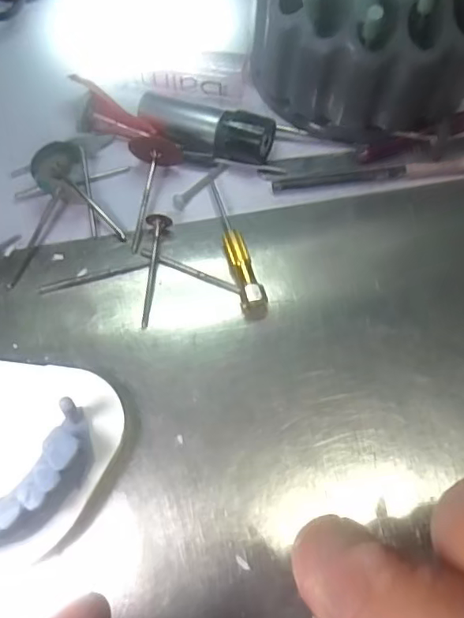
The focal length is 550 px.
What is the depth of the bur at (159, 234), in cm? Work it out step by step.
Edge pixels: (153, 214), (147, 328)
Real size parallel to the image plane ≈ 4.5 cm
Size in pixels = √((153 − 147)² + (328 − 214)²) = 114 px
Depth = focal length × real size ÷ size in pixels = 550 × 4.5 ÷ 114 = 21.7 cm
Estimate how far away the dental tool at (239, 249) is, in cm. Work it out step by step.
Edge pixels: (213, 179), (259, 319)
Real size parallel to the image plane ≈ 5.9 cm
Size in pixels = √((259 − 213)² + (319 − 179)²) = 147 px
Depth = focal length × real size ÷ size in pixels = 550 × 5.9 ÷ 147 = 22.1 cm
